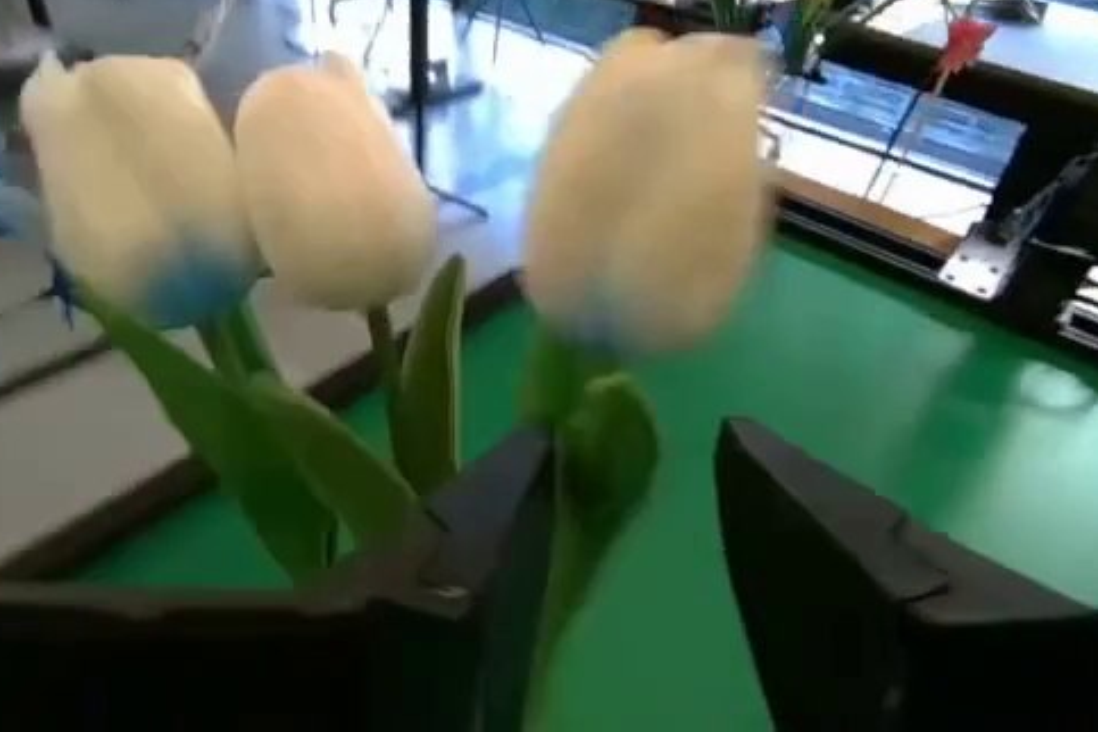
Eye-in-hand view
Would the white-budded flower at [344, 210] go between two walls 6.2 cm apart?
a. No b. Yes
b. Yes
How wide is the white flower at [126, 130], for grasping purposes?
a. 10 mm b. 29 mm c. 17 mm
b. 29 mm
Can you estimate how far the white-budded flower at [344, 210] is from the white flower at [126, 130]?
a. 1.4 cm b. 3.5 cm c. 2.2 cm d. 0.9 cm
b. 3.5 cm
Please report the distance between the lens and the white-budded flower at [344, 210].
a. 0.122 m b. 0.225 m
a. 0.122 m
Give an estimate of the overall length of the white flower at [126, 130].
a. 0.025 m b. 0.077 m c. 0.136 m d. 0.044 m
d. 0.044 m
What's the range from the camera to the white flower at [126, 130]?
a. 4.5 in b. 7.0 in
a. 4.5 in
